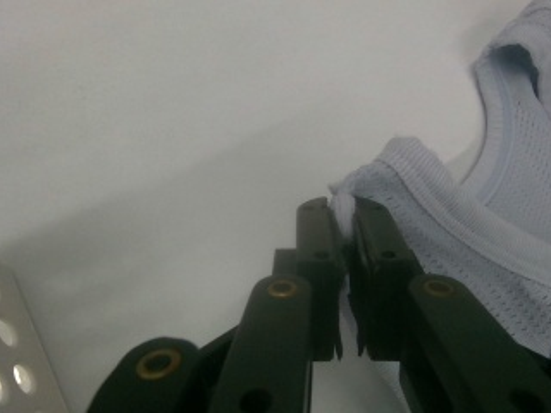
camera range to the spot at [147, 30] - 18.1 centimetres
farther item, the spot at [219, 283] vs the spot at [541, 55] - the spot at [541, 55]
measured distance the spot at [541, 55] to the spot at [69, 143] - 22.6 centimetres
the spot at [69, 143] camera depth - 16.2 centimetres
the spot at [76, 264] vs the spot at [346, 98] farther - the spot at [346, 98]
